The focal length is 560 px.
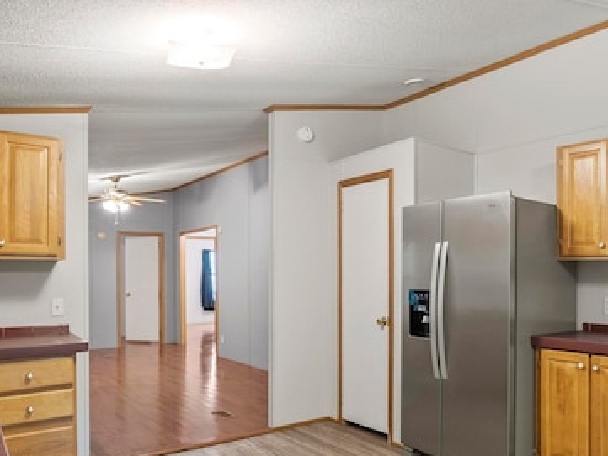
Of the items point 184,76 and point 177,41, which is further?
point 184,76

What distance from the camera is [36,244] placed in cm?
365

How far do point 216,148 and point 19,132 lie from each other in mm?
2867

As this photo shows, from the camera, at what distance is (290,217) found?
4.76m

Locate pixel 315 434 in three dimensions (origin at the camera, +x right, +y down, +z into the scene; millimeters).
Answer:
(97, 1638, 4354)

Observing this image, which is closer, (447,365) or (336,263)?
(447,365)

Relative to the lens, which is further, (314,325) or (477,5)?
(314,325)

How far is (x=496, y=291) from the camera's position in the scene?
10.3 feet

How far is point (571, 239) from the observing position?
316 centimetres

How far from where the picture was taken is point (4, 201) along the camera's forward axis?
3569mm

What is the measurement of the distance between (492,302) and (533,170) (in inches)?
42.7

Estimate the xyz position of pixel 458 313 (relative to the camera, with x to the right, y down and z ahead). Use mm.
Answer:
(961, 533, 3372)

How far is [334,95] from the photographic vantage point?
4.62m

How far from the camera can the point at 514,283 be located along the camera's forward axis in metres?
3.07

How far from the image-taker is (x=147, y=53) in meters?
3.37

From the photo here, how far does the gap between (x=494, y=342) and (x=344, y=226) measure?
6.09 ft

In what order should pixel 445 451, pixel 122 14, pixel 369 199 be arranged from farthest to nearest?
pixel 369 199 > pixel 445 451 > pixel 122 14

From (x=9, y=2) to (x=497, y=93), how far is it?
9.71 feet

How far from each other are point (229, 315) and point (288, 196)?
146 inches

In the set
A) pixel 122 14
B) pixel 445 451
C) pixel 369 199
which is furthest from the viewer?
pixel 369 199

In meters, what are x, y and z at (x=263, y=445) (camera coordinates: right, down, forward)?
(-0.30, 1.62, 4.15)

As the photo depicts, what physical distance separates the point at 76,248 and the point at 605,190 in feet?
11.1

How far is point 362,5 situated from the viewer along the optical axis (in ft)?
9.59
